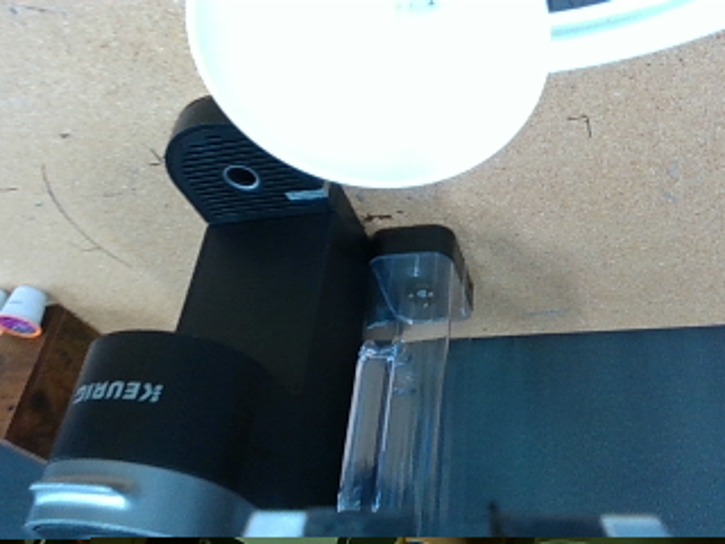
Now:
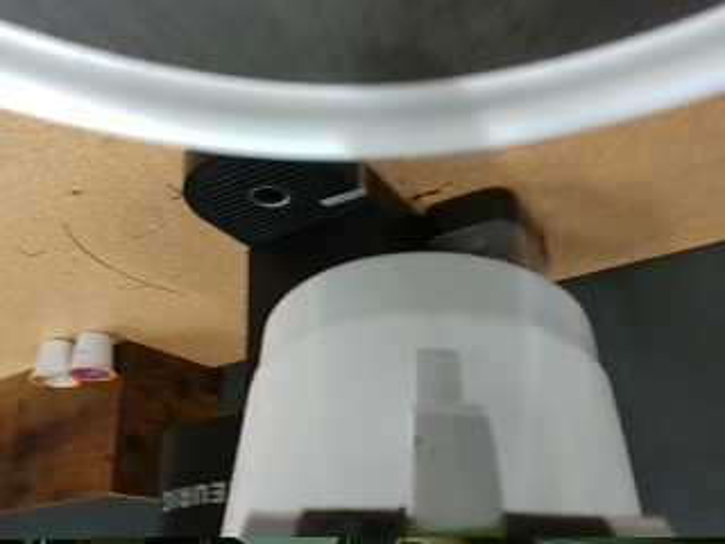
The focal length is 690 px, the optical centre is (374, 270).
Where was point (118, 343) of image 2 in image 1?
[51, 305]
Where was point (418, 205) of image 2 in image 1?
[369, 226]
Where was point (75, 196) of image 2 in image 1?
[63, 139]
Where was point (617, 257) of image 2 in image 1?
[532, 324]
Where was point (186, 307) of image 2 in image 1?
[129, 281]
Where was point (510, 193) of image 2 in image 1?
[452, 234]
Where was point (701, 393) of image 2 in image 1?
[580, 458]
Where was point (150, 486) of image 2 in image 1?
[44, 447]
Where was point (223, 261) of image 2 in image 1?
[178, 241]
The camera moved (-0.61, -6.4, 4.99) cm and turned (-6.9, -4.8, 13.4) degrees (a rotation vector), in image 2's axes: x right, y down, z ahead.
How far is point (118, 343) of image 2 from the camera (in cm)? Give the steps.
In image 1: (51, 305)
Lens distortion: small
Corrected for the turn = (51, 305) rotated by (6.9, 4.8, -13.4) degrees = (127, 287)
Shift in y = 287 - 343 = -56 px
Pixels from centre = 287 - 270 = 17 px
Depth = (focal length × move down - pixels from centre × move ahead) / shift = (690 × (-6.4) - 17 × 4.99) / (-56) = (-4416 - 84.83) / (-56) = -4500.83 / (-56) = 80.4 cm
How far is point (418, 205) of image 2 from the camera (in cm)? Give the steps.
In image 1: (369, 226)
Lens distortion: small
Corrected for the turn = (369, 226) rotated by (6.9, 4.8, -13.4) degrees = (407, 138)
Shift in y = 138 - 205 = -67 px
Pixels from centre = 138 - 270 = -132 px
Depth = (focal length × move down - pixels from centre × move ahead) / shift = (690 × (-6.4) - (-132) × 4.99) / (-67) = (-4416 - (-658.68)) / (-67) = -3757.32 / (-67) = 56.1 cm
